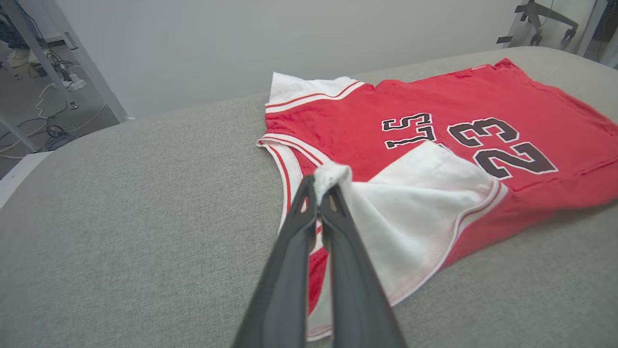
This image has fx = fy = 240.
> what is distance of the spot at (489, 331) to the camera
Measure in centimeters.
Approximately 15.4 cm.
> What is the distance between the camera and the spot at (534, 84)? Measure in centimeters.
35.4 cm, roughly.
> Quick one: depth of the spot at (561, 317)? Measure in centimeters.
The depth is 15.7 cm.
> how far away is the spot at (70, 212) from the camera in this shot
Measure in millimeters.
Maybe 241 mm.
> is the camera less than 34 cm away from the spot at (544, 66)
no
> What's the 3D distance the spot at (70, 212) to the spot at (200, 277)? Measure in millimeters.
approx 183 mm
